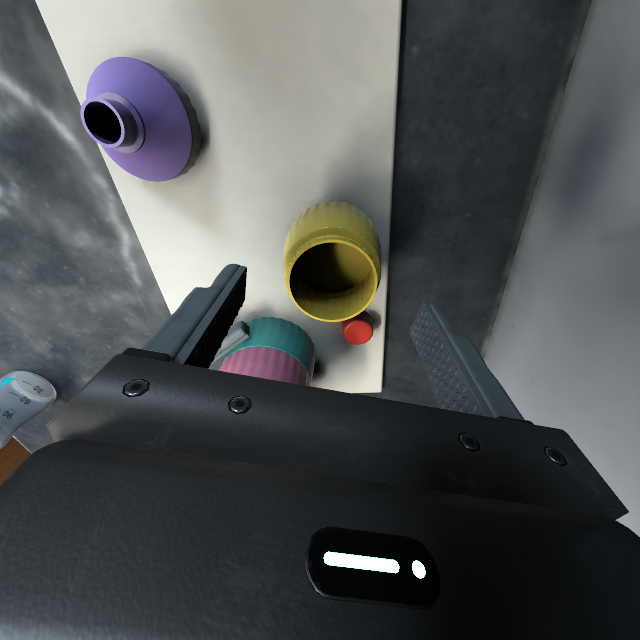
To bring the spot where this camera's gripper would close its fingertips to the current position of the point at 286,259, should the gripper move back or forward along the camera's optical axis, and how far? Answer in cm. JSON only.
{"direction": "forward", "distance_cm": 2.2}

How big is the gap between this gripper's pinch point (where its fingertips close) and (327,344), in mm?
128

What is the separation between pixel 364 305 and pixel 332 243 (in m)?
0.06

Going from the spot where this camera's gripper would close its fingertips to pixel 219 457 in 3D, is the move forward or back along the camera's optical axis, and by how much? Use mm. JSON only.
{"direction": "back", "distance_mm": 102}

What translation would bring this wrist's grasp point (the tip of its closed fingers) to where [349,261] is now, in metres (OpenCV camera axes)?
(0.015, -0.034, 0.061)

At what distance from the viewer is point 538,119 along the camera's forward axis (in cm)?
18.0

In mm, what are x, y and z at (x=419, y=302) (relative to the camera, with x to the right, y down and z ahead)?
(90, -16, 256)

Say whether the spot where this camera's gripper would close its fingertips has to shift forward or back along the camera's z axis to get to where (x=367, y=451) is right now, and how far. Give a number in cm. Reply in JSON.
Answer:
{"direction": "back", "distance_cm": 9.7}

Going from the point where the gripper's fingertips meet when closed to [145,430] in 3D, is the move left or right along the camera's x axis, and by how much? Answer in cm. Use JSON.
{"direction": "left", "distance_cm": 3.8}

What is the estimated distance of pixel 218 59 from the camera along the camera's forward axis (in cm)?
16.5

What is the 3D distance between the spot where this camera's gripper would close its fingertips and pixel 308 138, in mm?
113

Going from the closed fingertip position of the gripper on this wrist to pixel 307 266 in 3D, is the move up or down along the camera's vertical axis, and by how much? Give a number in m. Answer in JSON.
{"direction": "up", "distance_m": 0.030}

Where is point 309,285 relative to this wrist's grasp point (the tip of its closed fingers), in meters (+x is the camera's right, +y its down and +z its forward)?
(-0.015, -0.017, 0.073)

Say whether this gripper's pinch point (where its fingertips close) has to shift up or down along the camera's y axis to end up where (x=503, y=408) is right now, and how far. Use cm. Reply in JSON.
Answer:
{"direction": "down", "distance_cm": 3.9}

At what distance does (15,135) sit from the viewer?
0.20m

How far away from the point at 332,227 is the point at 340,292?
0.07m

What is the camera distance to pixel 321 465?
5.1cm

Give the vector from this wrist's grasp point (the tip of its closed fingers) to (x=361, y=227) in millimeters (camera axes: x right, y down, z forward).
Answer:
(19, -46, 22)

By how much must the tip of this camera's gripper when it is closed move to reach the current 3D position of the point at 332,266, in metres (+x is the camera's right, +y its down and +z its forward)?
(0.003, -0.030, 0.064)
